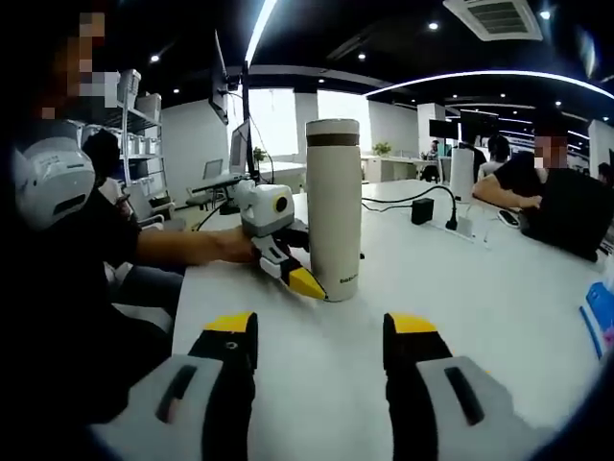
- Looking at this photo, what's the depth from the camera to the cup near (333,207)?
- 21.4 cm
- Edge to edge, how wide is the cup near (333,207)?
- 6.0 cm
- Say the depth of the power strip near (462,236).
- 39.3 cm
